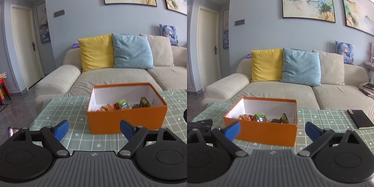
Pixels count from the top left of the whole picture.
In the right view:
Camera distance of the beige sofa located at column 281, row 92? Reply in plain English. From the viewpoint of this photo, the beige sofa located at column 281, row 92 is 91.9 centimetres away.
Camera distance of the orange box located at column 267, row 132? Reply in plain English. From the viewpoint of this photo, the orange box located at column 267, row 132 is 38.0 centimetres away.
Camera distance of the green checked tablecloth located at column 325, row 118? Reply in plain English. From the viewpoint of this photo, the green checked tablecloth located at column 325, row 118 is 58.8 centimetres away.
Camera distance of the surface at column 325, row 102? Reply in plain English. From the viewpoint of this photo, the surface at column 325, row 102 is 78.2 centimetres away.
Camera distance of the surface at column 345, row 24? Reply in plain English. From the viewpoint of this photo, the surface at column 345, row 24 is 117.6 centimetres away.
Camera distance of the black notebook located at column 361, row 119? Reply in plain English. From the viewpoint of this photo, the black notebook located at column 361, row 119 is 52.3 centimetres away.
